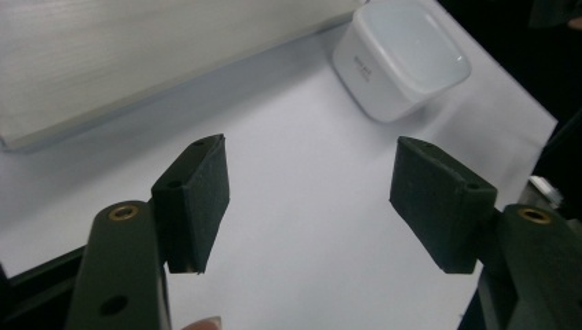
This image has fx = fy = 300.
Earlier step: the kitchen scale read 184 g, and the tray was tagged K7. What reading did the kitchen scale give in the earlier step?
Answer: It read 184 g.
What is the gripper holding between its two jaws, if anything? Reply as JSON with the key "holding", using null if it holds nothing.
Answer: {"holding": null}
How far away does the box located at [401, 58] sit from the point where this was shot? Use a full sentence.
Answer: The box located at [401, 58] has a depth from the camera of 0.275 m.
Could you check which is nearer to the camera, point [251, 87] or point [420, 211]? Use a full sentence.
Answer: Of point [251, 87] and point [420, 211], nearest the camera position is point [420, 211].
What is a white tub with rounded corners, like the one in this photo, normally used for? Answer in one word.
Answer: Storage
Depth reading at point [308, 117]? Tell me briefly.
Answer: In camera coordinates, point [308, 117] has a depth of 0.293 m.
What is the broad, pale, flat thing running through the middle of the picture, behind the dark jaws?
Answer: It is a white tabletop.
How far is the box located at [401, 58] to point [486, 92]? Use a full sentence.
Answer: The distance of the box located at [401, 58] from point [486, 92] is about 0.251 m.
